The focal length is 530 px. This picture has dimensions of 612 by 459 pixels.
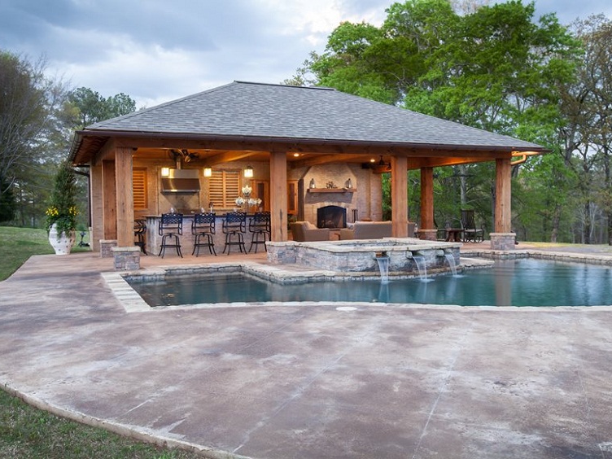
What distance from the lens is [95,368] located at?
12.7 ft

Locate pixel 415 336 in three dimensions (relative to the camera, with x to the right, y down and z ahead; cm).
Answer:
(98, 96, 473)

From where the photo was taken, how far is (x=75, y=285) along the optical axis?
8456 mm

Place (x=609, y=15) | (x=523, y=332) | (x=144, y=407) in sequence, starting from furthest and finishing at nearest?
(x=609, y=15) > (x=523, y=332) > (x=144, y=407)

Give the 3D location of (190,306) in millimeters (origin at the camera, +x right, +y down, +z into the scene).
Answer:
(-1387, 927, 6386)

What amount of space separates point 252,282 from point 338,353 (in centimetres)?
536

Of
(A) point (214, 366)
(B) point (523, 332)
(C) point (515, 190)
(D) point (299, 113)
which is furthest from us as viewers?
(C) point (515, 190)

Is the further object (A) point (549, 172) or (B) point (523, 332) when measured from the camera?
(A) point (549, 172)

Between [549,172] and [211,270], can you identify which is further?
[549,172]

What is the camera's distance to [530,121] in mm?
18864

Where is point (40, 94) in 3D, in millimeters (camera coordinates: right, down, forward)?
(-13880, -7039, 27795)

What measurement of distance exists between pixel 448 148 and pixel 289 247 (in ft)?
15.2

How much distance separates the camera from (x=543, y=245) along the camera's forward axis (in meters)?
15.5

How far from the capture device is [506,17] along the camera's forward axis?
63.8 ft

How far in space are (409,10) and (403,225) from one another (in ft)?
42.3

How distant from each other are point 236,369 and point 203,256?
9332 mm

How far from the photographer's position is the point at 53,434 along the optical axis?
9.17 ft

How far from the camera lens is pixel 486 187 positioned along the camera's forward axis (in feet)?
83.0

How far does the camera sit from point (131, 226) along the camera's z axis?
34.1 ft

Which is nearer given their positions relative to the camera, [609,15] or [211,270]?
[211,270]

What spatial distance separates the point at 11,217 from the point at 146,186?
46.5 ft

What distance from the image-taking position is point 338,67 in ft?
77.5

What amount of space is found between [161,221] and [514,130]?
43.1 ft
